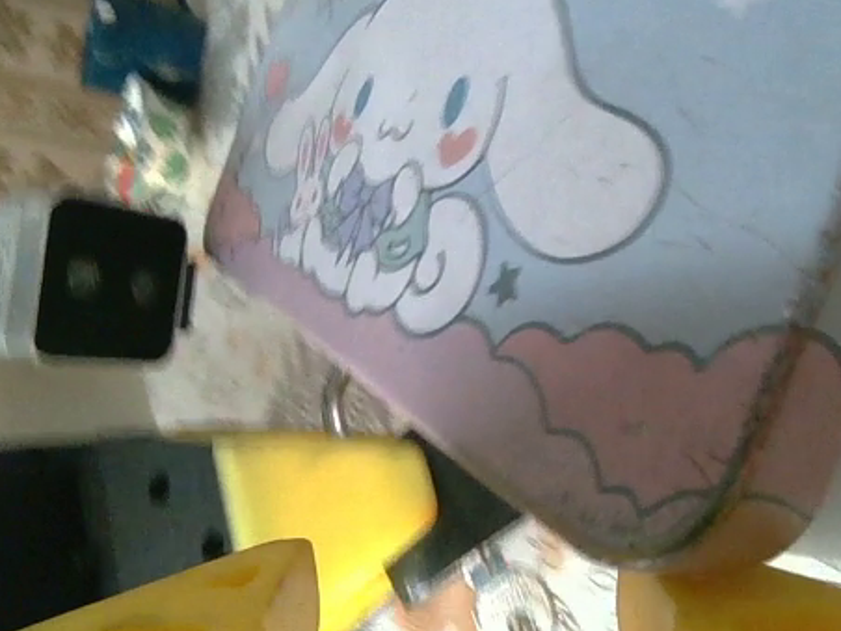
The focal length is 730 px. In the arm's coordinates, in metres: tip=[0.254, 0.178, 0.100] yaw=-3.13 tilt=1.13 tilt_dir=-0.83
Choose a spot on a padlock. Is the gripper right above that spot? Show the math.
Padlock: at (464, 531)
Where the gripper would land: (468, 574)
Offset right in the image ≈ -0.035 m
Offset up in the image ≈ 0.004 m
Image right, in the arm's axes = (cos(yaw), sin(yaw)) = (cos(-3.13), sin(-3.13)) = (-1.000, -0.012)
Image up, in the arm's axes = (-sin(yaw), cos(yaw)) = (0.012, -1.000)
Move = offset right * image right + offset up * image up = -0.035 * (-1.000, -0.012) + 0.004 * (0.012, -1.000) = (0.035, -0.004) m
Goal = tip + move = (0.254, 0.178) + (0.035, -0.004) = (0.289, 0.174) m
Length of the move = sqrt(0.035^2 + (-0.004)^2) = 0.035 m
Lined up (within 0.02 m)? 0.035 >= 0.02, so no
